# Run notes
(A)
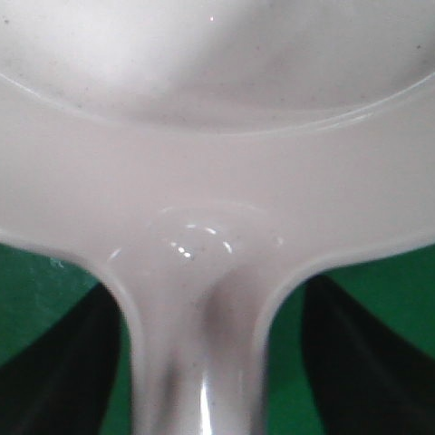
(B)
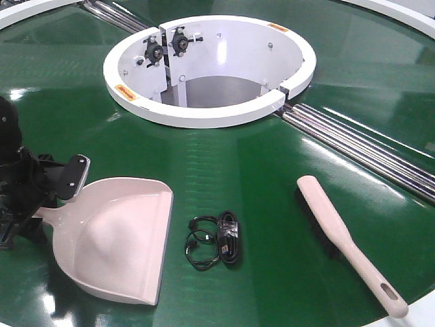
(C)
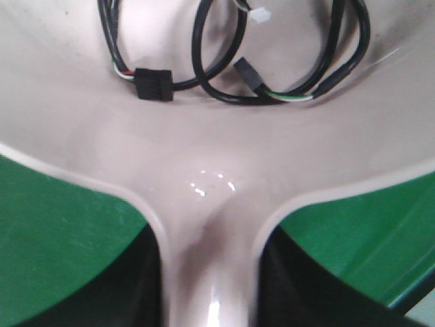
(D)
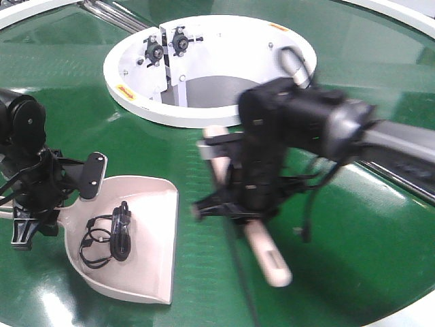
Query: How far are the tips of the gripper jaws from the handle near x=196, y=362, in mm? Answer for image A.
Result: 26 millimeters.
